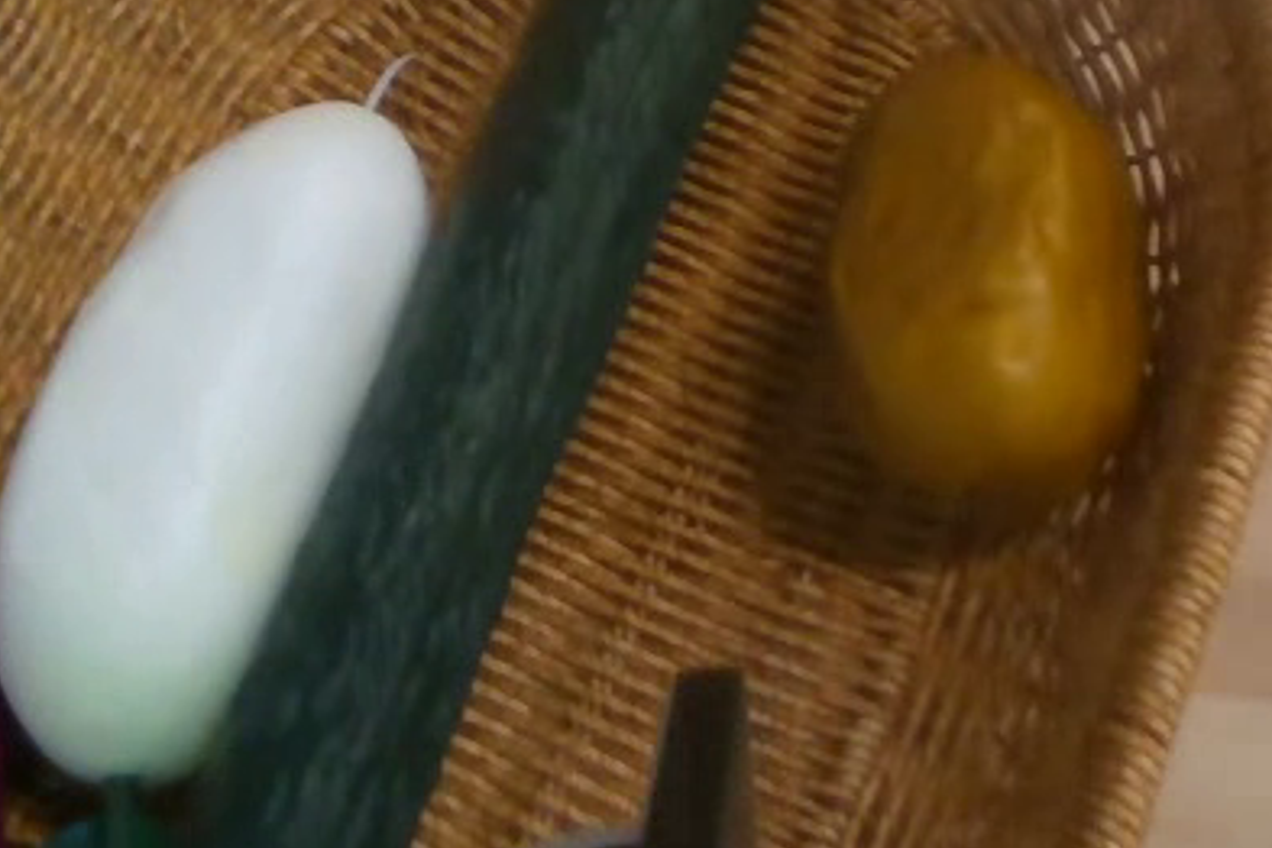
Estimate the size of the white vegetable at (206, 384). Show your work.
Actual span ≈ 12.8 cm
Endpoints: (45, 749), (331, 105)
Span in the image = √((331 - 45)² + (749 - 105)²) = 705 px
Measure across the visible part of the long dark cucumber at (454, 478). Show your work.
Actual span ≈ 3.5 cm
Endpoints: (353, 436), (532, 511)
Span in the image = √((532 - 353)² + (511 - 436)²) = 194 px
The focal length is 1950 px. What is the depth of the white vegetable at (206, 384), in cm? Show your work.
Depth = focal length × actual span / span in the image = 1950 × 12.8 / 705 = 35.4 cm
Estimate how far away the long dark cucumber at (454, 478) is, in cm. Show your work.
Depth = focal length × actual span / span in the image = 1950 × 3.5 / 194 = 35.2 cm
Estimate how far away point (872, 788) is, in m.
0.364
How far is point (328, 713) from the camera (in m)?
0.324
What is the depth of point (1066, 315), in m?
0.338
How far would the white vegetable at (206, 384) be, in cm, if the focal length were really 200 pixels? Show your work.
Depth = focal length × actual span / span in the image = 200 × 12.8 / 705 = 3.6 cm
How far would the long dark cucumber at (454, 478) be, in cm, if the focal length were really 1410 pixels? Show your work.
Depth = focal length × actual span / span in the image = 1410 × 3.5 / 194 = 25.4 cm
